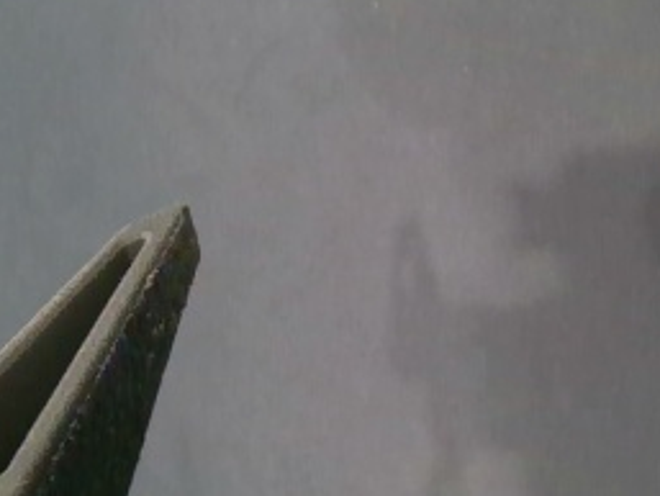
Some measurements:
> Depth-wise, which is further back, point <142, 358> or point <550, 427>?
Point <550, 427>, by depth.
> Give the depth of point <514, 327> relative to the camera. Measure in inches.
11.0 in from the camera.
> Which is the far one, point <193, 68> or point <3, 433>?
point <193, 68>
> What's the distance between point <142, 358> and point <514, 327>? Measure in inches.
Straight line: 7.6 in.
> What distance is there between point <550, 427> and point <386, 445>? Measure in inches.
Approximately 2.3 in.
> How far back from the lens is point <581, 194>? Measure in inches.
I'd estimate 10.5 in.
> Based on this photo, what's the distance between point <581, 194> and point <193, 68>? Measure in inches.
They're about 5.6 in apart.
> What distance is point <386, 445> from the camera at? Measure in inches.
11.7 in, roughly.
